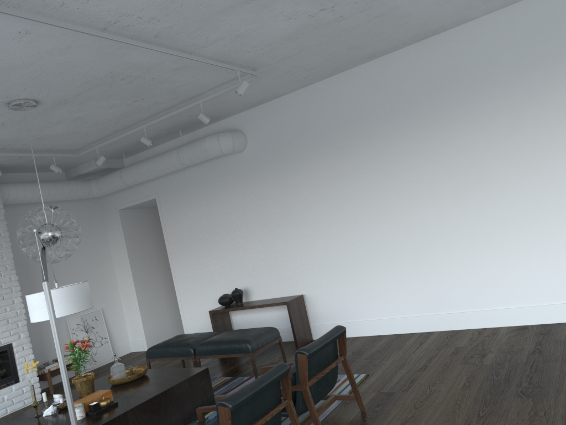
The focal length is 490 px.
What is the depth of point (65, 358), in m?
7.114
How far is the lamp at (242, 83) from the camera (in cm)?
483.4
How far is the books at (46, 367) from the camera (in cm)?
688.0
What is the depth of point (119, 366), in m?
4.740
